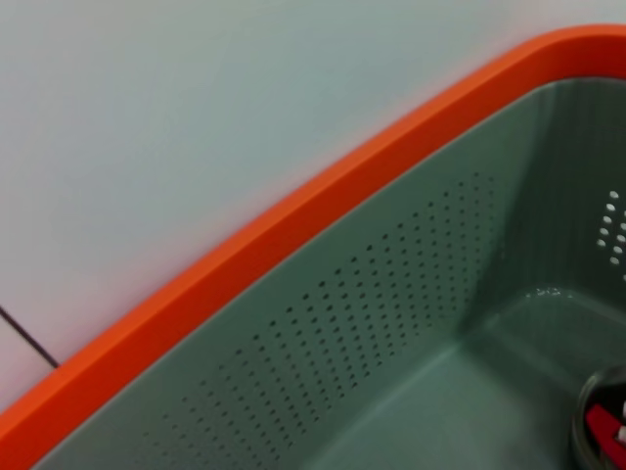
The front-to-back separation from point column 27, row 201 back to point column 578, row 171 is fifteen centimetres.
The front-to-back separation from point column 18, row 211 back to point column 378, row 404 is nineteen centimetres.
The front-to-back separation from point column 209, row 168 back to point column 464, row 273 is thirteen centimetres.
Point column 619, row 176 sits thirty-three centimetres from the camera.
